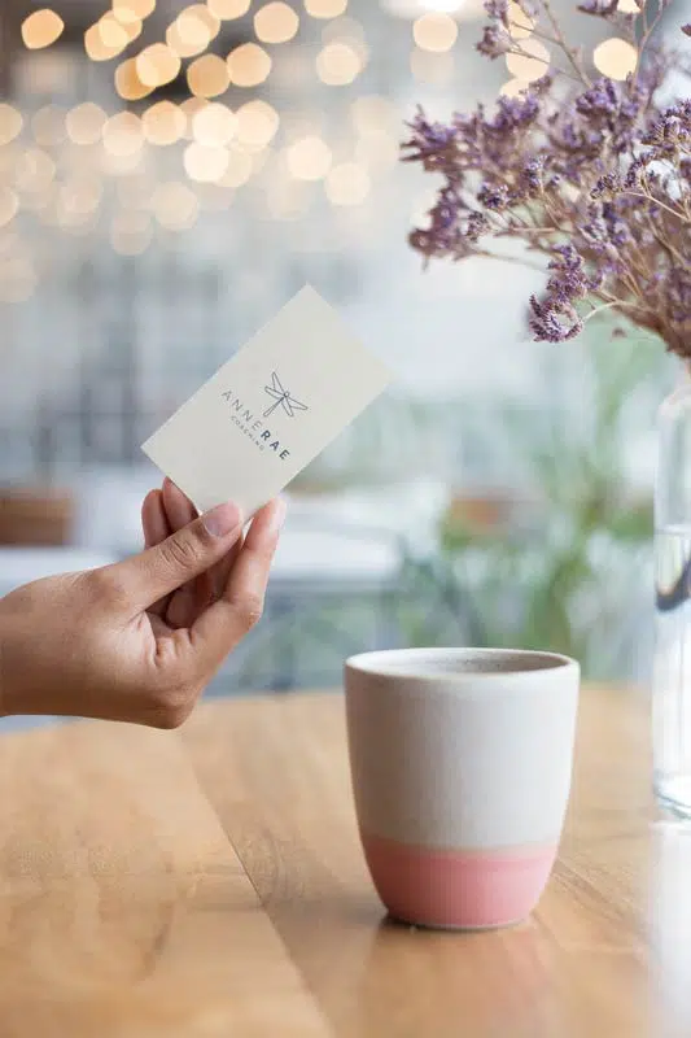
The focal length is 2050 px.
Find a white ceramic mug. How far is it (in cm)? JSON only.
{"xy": [462, 779], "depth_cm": 70.3}
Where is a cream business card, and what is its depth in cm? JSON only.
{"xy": [270, 408], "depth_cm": 76.9}
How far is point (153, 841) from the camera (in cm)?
83.2
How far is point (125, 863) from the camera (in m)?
0.801
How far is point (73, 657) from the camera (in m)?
0.800
